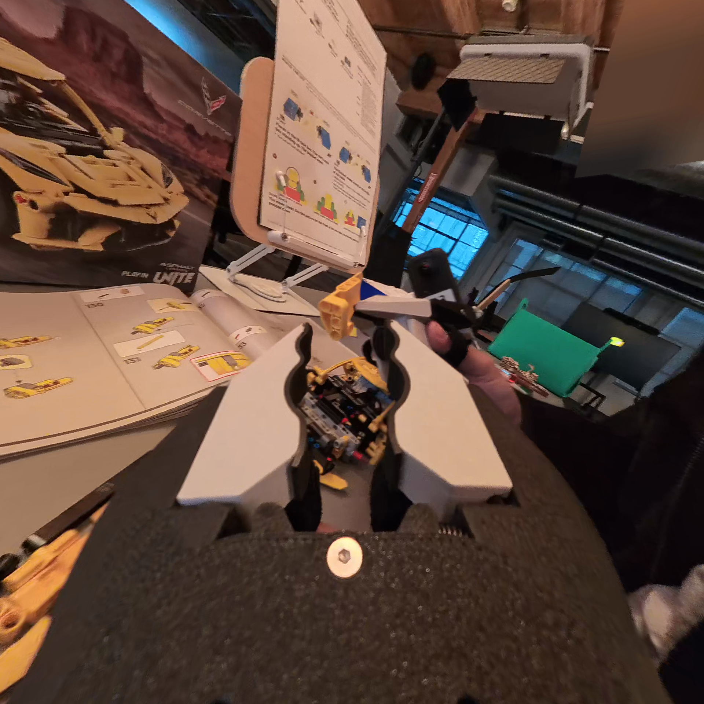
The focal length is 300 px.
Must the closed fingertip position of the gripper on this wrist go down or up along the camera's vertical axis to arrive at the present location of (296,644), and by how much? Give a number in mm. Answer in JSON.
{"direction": "down", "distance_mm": 55}

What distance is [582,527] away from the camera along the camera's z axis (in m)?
0.058

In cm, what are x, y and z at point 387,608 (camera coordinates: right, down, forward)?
(0.5, 3.8, 4.4)

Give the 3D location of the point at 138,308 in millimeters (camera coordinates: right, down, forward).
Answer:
(-221, -45, 306)

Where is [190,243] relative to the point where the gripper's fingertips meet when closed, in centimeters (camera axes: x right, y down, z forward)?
(-22.0, -13.4, 25.1)

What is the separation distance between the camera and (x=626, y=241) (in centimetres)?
490.0

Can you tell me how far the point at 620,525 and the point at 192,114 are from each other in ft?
2.112

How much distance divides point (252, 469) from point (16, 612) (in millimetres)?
136

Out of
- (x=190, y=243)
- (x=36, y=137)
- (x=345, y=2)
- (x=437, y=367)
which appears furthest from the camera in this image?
(x=345, y=2)

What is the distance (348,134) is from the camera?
54.6 centimetres

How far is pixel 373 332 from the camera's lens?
23.0 centimetres

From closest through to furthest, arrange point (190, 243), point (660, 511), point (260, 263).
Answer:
point (660, 511) → point (190, 243) → point (260, 263)

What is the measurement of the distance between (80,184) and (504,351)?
157.4 centimetres

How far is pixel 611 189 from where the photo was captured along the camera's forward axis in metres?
4.335

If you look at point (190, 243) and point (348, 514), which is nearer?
point (348, 514)

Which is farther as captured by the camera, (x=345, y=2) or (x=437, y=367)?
(x=345, y=2)

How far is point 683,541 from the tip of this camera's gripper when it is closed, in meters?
0.347

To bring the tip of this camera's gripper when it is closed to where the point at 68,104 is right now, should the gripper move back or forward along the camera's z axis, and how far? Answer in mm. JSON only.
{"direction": "forward", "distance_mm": 98}

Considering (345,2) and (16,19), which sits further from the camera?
(345,2)

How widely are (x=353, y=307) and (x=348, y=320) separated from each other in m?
0.024

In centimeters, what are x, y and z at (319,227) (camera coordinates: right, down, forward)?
(-5.7, -22.2, 52.7)

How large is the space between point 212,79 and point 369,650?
1.570 ft

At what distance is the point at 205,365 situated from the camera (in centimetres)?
27.3

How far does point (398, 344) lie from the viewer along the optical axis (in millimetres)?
116

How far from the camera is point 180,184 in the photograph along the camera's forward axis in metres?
0.356

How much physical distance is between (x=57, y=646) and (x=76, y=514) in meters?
0.147

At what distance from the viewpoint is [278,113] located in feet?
1.384
